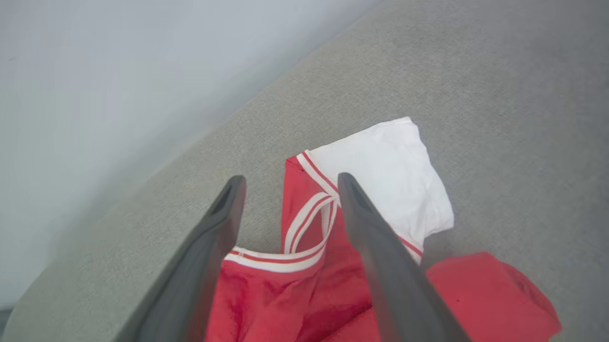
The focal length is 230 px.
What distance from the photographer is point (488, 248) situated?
21.9 centimetres

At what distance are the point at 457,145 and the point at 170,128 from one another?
18.82 inches

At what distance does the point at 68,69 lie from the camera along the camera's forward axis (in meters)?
0.291

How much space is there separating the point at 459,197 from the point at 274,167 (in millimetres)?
206

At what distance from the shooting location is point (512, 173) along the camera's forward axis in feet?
0.784

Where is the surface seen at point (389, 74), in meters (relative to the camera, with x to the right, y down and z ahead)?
(0.118, -0.121, 0.314)

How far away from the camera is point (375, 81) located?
1.027 ft

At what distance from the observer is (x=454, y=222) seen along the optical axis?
23.1 centimetres

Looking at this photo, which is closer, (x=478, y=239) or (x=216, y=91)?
(x=478, y=239)

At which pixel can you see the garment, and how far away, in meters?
[266, 304], 0.200 meters

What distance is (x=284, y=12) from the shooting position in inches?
17.26

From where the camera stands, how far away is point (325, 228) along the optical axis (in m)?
0.239

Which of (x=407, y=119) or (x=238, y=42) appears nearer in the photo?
(x=407, y=119)

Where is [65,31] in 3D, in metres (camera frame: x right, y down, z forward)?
(-0.286, -0.160, 0.264)

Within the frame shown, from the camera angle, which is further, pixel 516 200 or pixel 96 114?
pixel 96 114

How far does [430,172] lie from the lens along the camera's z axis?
25.0 centimetres

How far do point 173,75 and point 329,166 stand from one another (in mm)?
314

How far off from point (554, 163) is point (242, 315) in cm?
35.5
